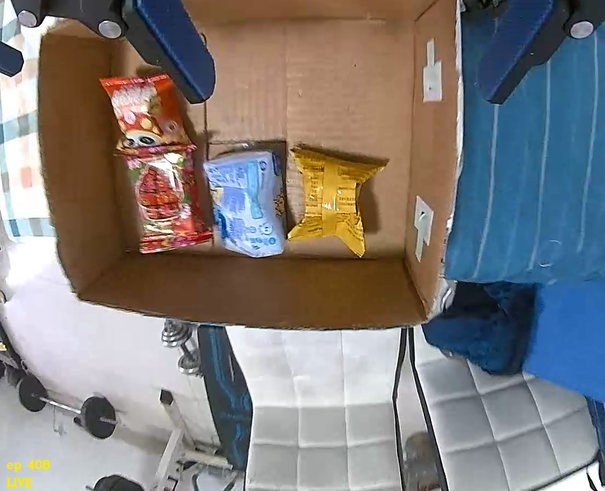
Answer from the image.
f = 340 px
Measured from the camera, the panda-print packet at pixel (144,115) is 266 mm away.
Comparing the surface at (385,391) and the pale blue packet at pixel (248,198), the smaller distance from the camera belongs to the pale blue packet at pixel (248,198).
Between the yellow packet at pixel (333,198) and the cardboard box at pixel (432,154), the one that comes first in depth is the cardboard box.
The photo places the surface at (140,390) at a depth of 1606 mm.
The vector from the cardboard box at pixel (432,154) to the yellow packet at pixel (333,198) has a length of 98 mm.
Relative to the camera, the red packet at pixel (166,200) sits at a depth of 303 mm.
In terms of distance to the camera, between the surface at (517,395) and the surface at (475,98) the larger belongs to the surface at (517,395).
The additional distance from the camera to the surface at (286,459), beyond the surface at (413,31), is 491 mm.
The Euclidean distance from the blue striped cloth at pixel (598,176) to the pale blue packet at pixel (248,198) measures 400 mm.
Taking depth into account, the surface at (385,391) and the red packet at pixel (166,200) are 785 mm apart.
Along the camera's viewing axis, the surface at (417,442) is 1471 mm out.
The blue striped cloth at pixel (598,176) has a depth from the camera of 279 mm.
